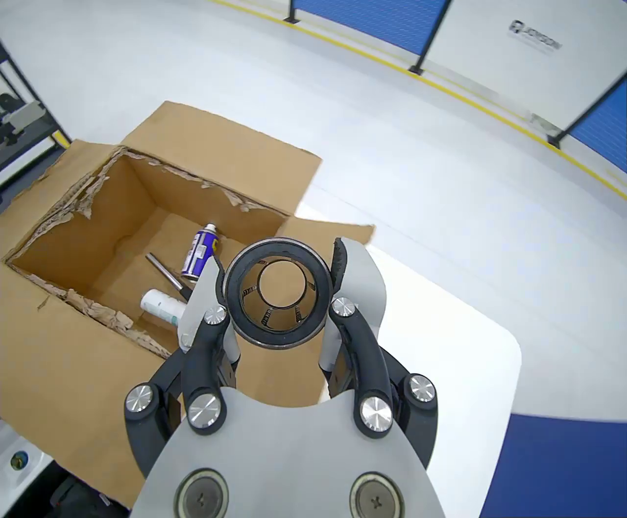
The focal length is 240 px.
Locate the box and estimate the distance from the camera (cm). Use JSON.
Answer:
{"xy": [73, 343], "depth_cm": 24.9}

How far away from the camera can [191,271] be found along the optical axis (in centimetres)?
41.1

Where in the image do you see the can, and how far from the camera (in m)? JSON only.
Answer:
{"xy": [201, 249], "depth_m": 0.431}

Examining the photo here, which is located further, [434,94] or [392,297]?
[434,94]

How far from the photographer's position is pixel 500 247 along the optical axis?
1.45 metres

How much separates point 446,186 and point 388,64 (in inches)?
62.45

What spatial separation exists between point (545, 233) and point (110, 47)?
3.85m

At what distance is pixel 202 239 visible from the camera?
17.27 inches

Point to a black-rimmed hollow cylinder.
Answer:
(276, 291)

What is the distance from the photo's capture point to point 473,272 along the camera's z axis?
1336 millimetres

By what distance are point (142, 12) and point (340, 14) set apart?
6.757 feet

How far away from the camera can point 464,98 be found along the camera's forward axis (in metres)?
2.17

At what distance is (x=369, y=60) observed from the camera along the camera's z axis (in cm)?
227.8

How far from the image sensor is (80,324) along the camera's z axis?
25.7cm

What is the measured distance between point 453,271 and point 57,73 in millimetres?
3248

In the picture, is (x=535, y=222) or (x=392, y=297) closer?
(x=392, y=297)

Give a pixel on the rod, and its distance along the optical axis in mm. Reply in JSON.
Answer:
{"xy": [163, 271], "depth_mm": 428}

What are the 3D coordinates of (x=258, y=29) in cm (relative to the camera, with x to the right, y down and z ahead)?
(-44.1, -225.8, 227.1)

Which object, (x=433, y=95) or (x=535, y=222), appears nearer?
(x=535, y=222)

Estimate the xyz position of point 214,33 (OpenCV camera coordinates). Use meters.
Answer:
(-0.840, -2.095, 2.139)

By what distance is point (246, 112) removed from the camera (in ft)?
5.50

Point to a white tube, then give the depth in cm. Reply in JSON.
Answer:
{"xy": [162, 304], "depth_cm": 36.5}
